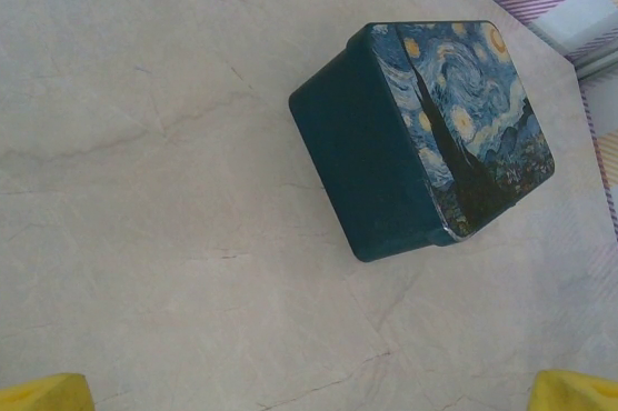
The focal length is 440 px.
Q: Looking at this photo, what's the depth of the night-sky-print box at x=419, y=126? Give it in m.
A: Approximately 0.236 m.
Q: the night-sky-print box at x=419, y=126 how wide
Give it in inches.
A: Approximately 4.9 in.
